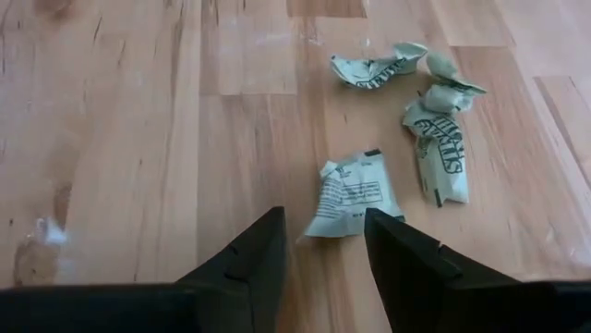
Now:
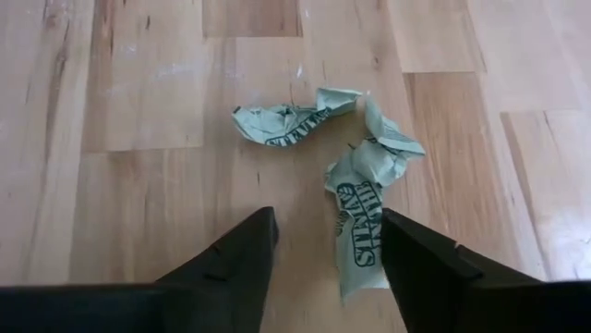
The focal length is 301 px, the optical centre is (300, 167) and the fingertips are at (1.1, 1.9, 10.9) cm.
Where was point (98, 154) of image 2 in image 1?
[213, 97]
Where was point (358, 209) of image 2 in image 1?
[439, 133]
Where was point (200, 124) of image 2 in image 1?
[294, 77]
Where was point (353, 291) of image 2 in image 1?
[446, 195]
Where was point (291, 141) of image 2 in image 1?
[375, 85]
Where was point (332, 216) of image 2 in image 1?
[411, 148]
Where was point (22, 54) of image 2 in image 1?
[150, 23]
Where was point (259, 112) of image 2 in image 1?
[348, 62]
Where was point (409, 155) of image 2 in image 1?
[473, 93]
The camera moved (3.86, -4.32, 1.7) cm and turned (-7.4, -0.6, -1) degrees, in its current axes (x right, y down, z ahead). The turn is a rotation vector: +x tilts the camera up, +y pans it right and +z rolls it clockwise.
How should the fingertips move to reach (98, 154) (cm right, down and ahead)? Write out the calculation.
Same point in image 1: (213, 97)
Lens distortion: small
Without the rotation = (213, 97) rotated by (7.4, 0.6, 1) degrees = (215, 53)
Parallax in x = 215 - 98 = 117 px
Pixels from centre = 215 - 300 = -85 px
Depth = (focal length * move right - pixels from centre * move ahead) / parallax = (301 * 3.86 - (-85) * 1.7) / 117 = (1161.86 - (-144.5)) / 117 = 1306.36 / 117 = 11.2 cm
Right of the camera = (x - centre x) * depth / focal length = (98 - 300) * 11.2 / 301 = -7.5 cm
Down from the camera = (y - centre y) * depth / focal length = (154 - 167) * 11.2 / 301 = -0.5 cm
Offset = (right, down, depth) - fingertips = (-7.5, -0.5, 11.2) - (1.1, 1.9, 10.9) = (-8.6, -2.4, 0.3) cm
Is that point where the fingertips would close? no
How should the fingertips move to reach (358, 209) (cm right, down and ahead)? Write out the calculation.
Same point in image 1: (439, 133)
Lens distortion: small
Without the rotation = (439, 133) rotated by (7.4, 0.6, 1) degrees = (447, 95)
Parallax in y = 95 - 209 = -114 px
Pixels from centre = 95 - 167 = -72 px
Depth = (focal length * move down - pixels from centre * move ahead) / parallax = (301 * (-4.32) - (-72) * 1.7) / (-114) = (-1300.32 - (-122.4)) / (-114) = -1177.92 / (-114) = 10.3 cm
Right of the camera = (x - centre x) * depth / focal length = (358 - 300) * 10.3 / 301 = 2.0 cm
Down from the camera = (y - centre y) * depth / focal length = (209 - 167) * 10.3 / 301 = 1.4 cm
Offset = (right, down, depth) - fingertips = (2.0, 1.4, 10.3) - (1.1, 1.9, 10.9) = (0.9, -0.5, -0.6) cm
Is that point where the fingertips would close? yes
